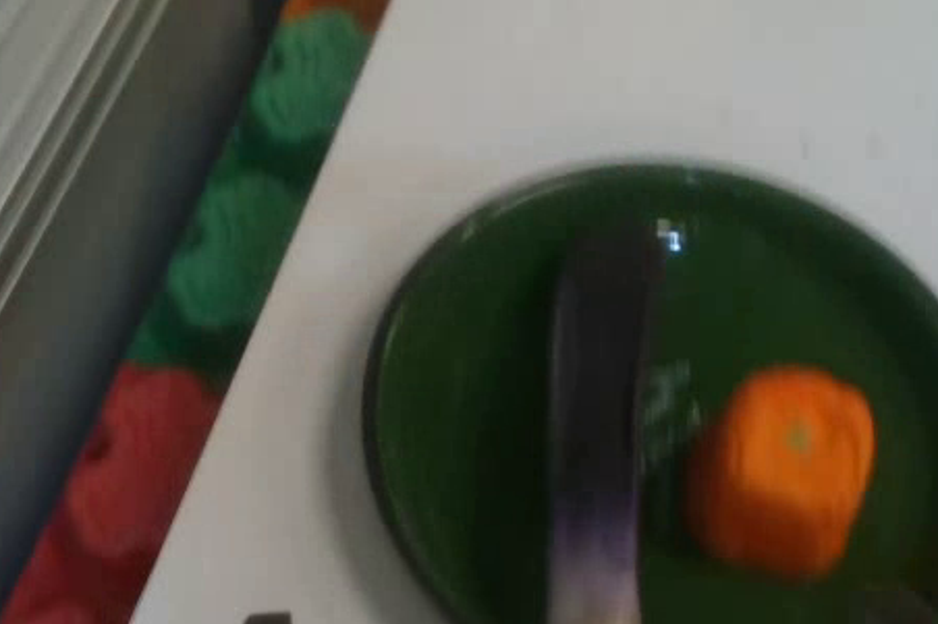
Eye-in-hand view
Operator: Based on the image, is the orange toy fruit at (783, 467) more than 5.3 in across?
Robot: no
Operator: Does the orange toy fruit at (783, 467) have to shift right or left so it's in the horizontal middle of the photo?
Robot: left
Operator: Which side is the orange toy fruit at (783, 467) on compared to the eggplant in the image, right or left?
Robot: right
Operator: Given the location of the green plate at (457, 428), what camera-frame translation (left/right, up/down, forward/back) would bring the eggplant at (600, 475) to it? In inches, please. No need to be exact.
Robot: 2 in to the left; 1 in up; 2 in forward
